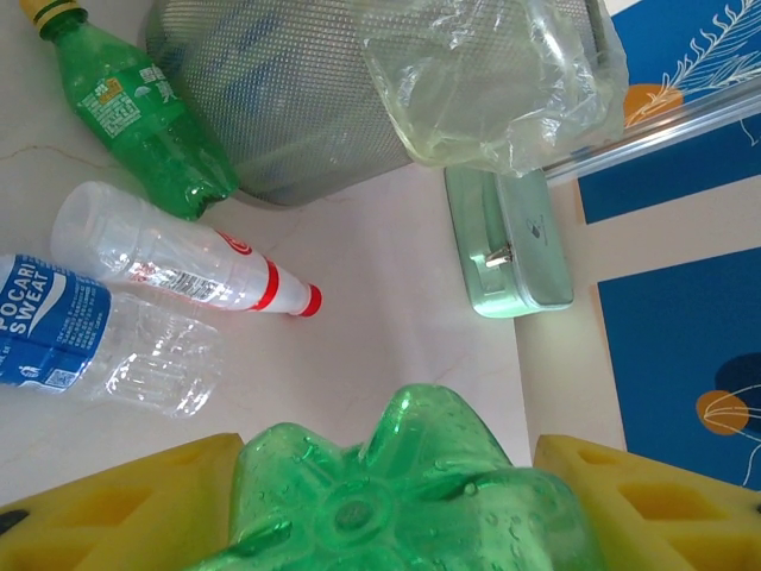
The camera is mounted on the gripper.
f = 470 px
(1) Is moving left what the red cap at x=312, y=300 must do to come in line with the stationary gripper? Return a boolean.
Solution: false
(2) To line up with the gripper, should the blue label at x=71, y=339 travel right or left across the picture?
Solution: right
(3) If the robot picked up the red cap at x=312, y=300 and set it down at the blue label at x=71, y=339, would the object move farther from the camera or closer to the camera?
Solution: closer
